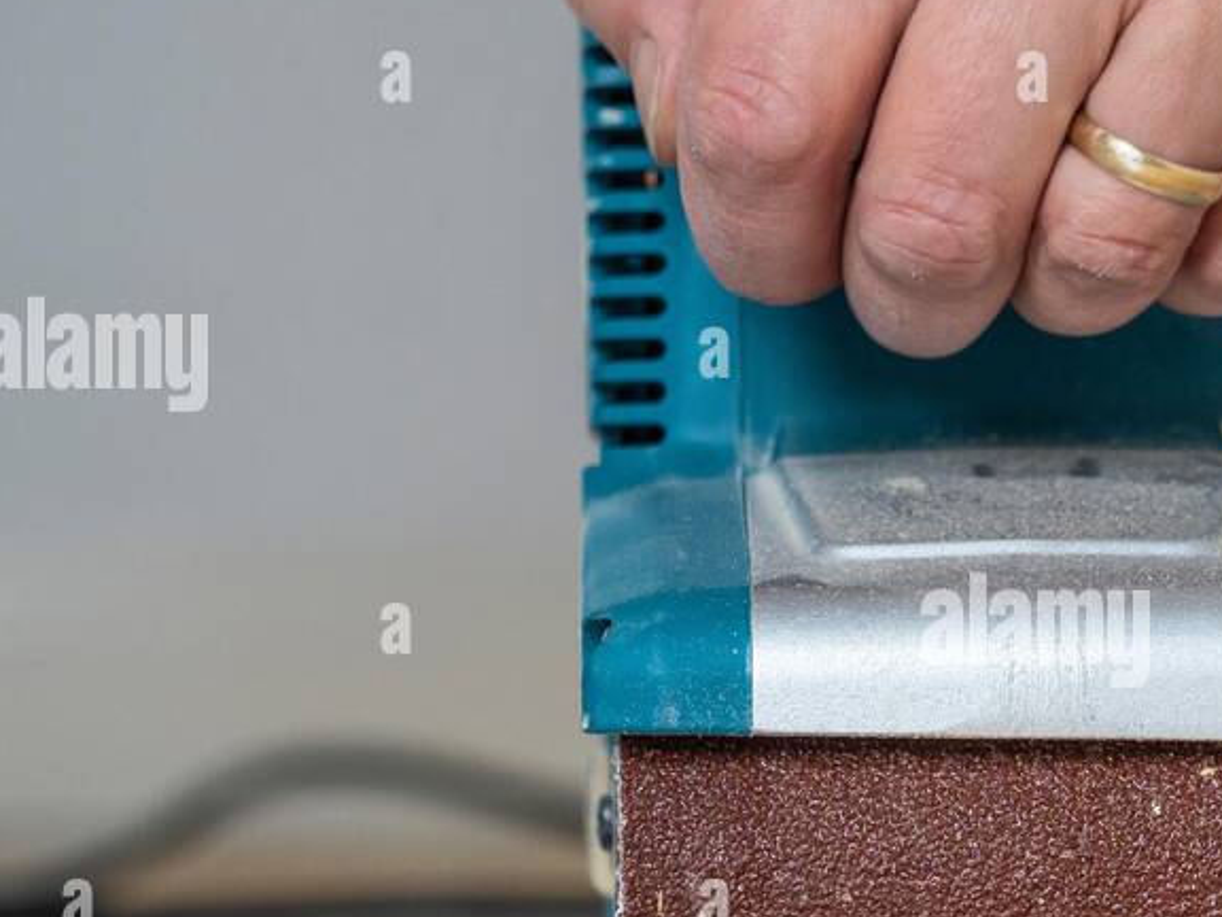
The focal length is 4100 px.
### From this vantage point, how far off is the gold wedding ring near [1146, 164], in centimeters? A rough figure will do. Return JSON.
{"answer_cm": 40}

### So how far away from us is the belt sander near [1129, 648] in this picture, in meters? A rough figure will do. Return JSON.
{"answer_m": 0.38}

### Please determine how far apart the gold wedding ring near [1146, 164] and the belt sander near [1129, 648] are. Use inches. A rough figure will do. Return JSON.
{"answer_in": 2}

